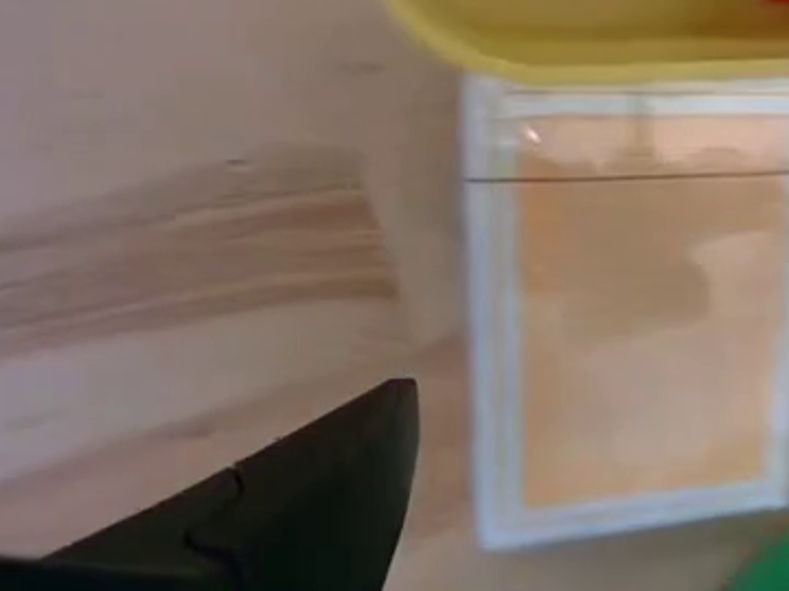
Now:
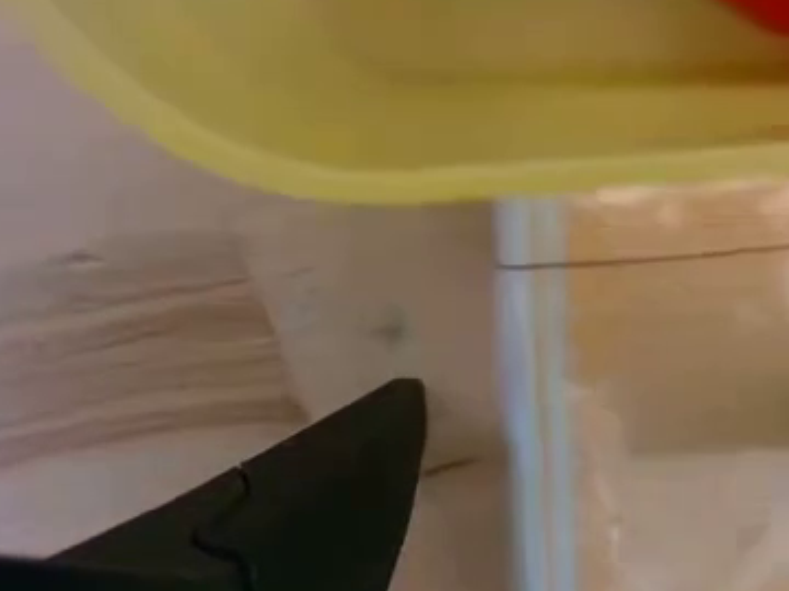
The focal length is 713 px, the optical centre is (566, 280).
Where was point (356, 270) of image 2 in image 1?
[442, 179]
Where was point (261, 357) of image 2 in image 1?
[369, 245]
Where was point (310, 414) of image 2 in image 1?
[403, 292]
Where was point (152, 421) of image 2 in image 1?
[286, 293]
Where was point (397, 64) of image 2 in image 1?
[478, 19]
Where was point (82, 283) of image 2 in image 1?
[239, 183]
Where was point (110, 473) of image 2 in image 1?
[253, 333]
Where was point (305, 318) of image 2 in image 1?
[403, 215]
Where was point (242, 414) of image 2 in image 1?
[353, 290]
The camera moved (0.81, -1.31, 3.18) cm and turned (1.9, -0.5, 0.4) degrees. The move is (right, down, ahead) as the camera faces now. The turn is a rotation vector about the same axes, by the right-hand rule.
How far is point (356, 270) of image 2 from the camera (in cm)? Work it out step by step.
In image 1: (442, 179)
Lens distortion: small
Without the rotation = (442, 179) rotated by (-1.9, 0.5, -0.4) degrees = (448, 204)
Parallax in x = 448 − 356 = 92 px
Pixels from centre = 448 − 566 = -118 px
Depth = (focal length × move right − pixels from centre × move ahead) / parallax = (713 × 0.81 − (-118) × 3.18) / 92 = (577.53 − (-375.24)) / 92 = 952.77 / 92 = 10.4 cm
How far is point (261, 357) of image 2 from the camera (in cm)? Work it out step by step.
In image 1: (369, 245)
Lens distortion: small
Without the rotation = (369, 245) rotated by (-1.9, 0.5, -0.4) degrees = (376, 270)
Parallax in x = 376 − 261 = 115 px
Pixels from centre = 376 − 566 = -190 px
Depth = (focal length × move right − pixels from centre × move ahead) / parallax = (713 × 0.81 − (-190) × 3.18) / 115 = (577.53 − (-604.2)) / 115 = 1181.73 / 115 = 10.3 cm
